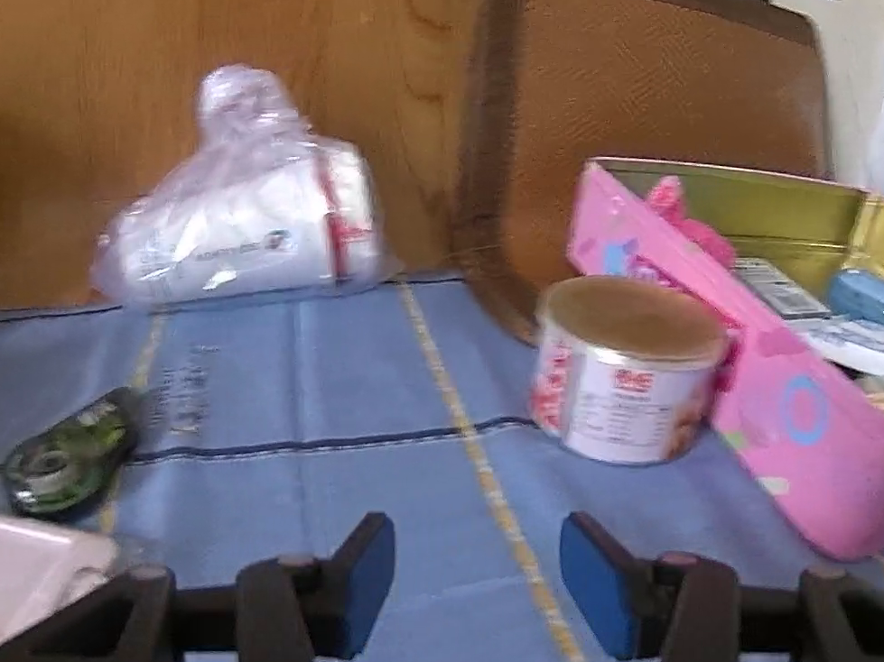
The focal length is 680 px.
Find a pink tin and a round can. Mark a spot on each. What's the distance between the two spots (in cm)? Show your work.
Pink tin: at (860, 474), depth ≈ 22.6 cm
Round can: at (626, 375), depth ≈ 26.7 cm
Gap in the image plane ≈ 9.4 cm
Depth gap = 26.7 - 22.6 = 4.1 cm
Straight-line distance = √(gap in the image plane² + depth gap²) = √(9.4² + 4.1²) = 10.3 cm
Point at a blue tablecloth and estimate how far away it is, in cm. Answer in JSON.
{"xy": [310, 402], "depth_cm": 30.8}
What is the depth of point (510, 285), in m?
0.43
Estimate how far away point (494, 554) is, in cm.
23.8
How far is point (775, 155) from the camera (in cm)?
53.3
